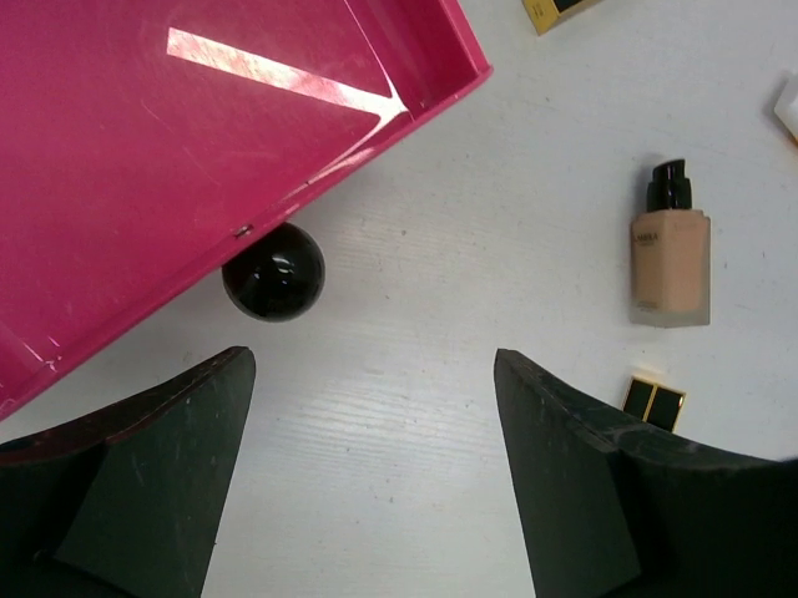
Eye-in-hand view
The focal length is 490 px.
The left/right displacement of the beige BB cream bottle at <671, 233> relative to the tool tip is 0.167 m to the right.
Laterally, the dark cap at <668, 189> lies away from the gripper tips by 0.169 m to the right.
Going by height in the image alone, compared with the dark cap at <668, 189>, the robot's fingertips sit lower.
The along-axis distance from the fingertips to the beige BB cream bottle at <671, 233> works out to 0.129 m.
